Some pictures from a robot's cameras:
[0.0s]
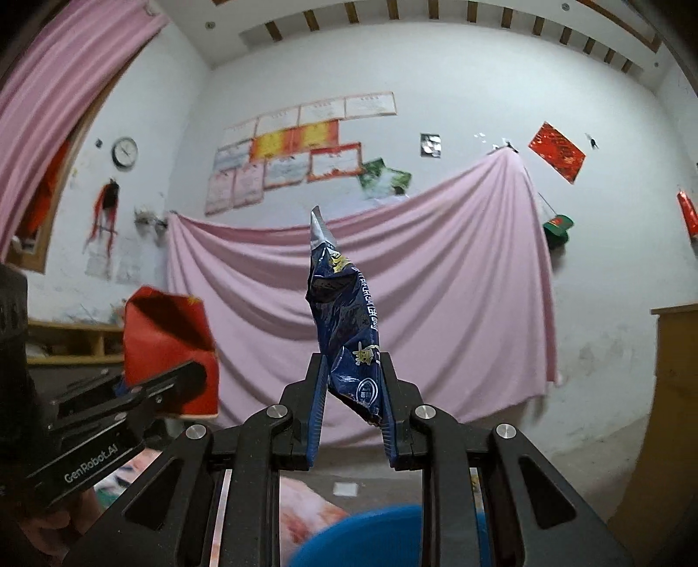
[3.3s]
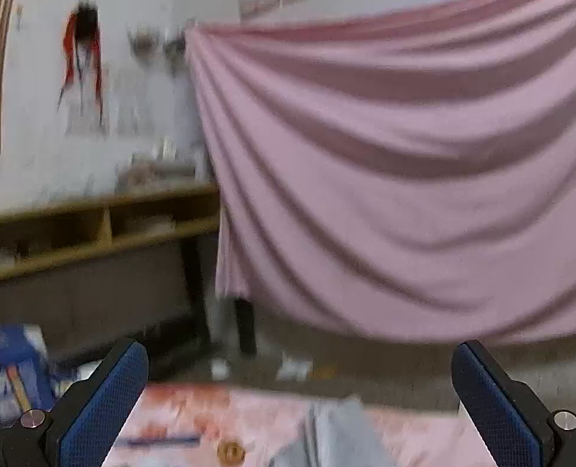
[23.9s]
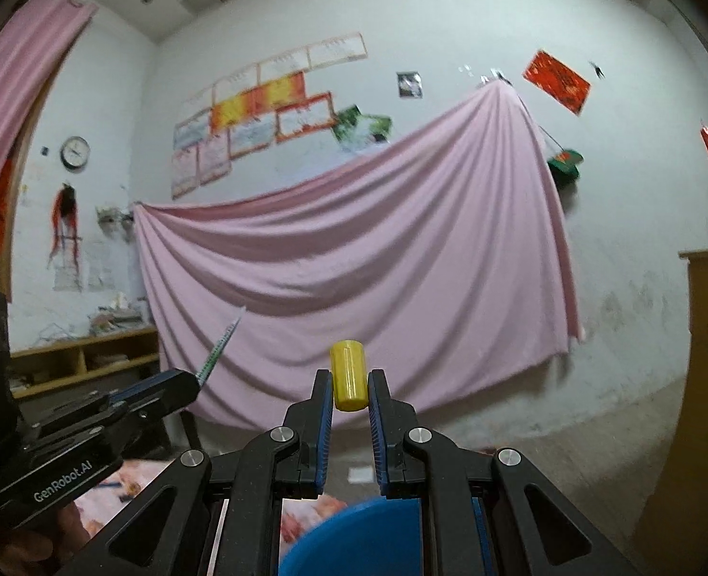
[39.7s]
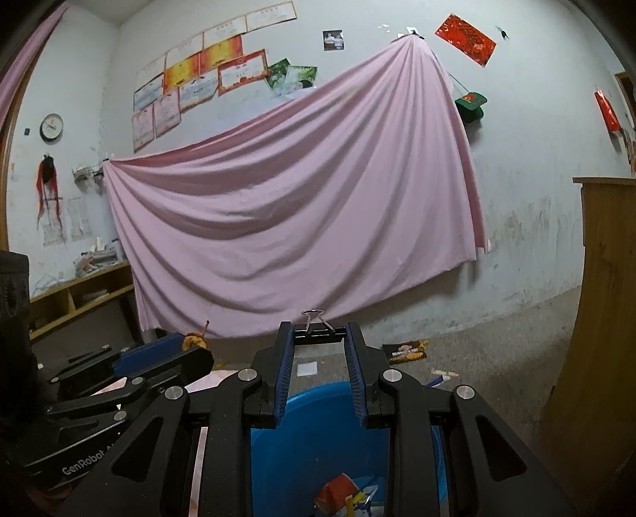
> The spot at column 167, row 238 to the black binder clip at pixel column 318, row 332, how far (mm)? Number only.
1200
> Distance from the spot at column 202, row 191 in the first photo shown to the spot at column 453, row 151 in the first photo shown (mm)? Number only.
1444
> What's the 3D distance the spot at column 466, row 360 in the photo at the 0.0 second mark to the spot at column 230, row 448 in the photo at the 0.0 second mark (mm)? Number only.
1012
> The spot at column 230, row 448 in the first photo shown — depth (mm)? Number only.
63
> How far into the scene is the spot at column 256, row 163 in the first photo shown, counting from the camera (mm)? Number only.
1339
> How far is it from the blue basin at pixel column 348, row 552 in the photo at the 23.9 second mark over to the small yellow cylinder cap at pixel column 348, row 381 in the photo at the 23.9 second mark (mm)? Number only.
337
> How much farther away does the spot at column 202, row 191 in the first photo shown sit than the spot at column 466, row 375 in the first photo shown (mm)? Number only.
491
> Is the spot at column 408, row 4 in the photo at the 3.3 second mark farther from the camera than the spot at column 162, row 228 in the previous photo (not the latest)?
no
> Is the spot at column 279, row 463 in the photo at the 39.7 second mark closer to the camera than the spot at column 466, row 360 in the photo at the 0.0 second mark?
yes
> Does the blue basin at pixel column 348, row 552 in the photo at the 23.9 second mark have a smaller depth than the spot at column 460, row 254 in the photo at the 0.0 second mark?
yes
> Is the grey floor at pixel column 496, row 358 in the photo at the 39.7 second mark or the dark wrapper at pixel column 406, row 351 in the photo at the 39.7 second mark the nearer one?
grey floor
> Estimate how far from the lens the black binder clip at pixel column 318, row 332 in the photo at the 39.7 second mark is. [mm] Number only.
119
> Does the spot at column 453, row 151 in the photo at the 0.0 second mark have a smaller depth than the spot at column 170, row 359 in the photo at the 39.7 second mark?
no
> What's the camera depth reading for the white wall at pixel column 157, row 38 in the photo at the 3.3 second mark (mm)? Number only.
1326
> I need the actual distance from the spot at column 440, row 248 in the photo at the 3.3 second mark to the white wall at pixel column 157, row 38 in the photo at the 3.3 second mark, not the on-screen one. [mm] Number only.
1374
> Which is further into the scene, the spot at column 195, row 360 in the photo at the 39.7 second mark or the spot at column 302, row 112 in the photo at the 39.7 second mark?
spot at column 302, row 112 in the photo at the 39.7 second mark
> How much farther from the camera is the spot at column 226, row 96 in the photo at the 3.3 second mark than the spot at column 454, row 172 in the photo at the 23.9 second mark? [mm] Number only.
226
